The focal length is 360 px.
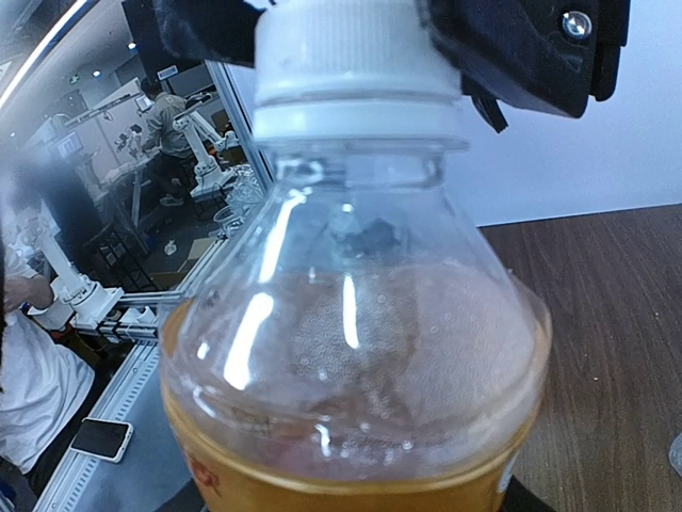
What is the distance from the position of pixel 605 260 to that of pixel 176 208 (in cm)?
386.1

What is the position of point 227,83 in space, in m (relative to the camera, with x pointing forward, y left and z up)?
(0.668, 0.246, 0.352)

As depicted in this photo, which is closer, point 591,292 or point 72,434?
point 591,292

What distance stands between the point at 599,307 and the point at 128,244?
11.433 feet

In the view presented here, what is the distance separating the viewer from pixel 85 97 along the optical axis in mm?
3254

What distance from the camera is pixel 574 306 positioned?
0.45m

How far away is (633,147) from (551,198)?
0.21 m

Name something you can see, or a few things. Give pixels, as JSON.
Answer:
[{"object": "white cap", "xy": [346, 64]}]

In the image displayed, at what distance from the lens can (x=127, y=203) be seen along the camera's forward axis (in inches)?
119.03

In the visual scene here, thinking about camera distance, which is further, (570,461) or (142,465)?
(142,465)

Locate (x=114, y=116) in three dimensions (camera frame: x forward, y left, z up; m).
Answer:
(2.954, 2.335, 1.380)

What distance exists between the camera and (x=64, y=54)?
3.00 metres

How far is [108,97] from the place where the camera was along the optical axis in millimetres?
3281

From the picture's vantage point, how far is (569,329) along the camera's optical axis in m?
0.43

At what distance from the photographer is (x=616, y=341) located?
379 mm

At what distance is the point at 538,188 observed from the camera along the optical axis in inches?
25.44

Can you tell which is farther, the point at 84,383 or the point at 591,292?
the point at 84,383

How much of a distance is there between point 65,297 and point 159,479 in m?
0.67
